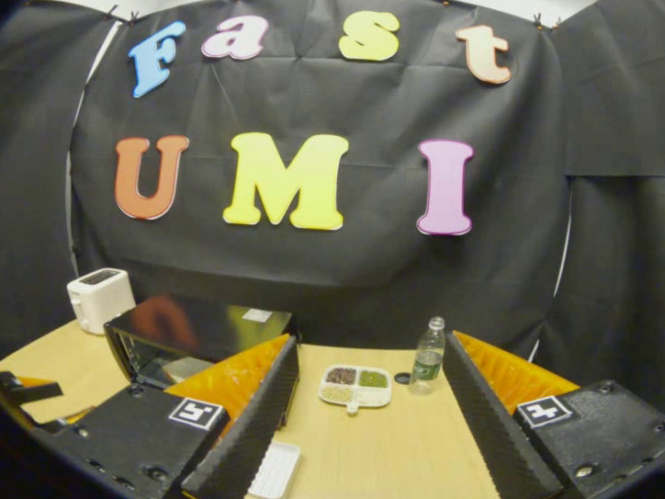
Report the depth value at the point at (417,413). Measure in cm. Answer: 51.1
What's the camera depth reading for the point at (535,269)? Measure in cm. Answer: 78.3
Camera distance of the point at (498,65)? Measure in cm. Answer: 69.2
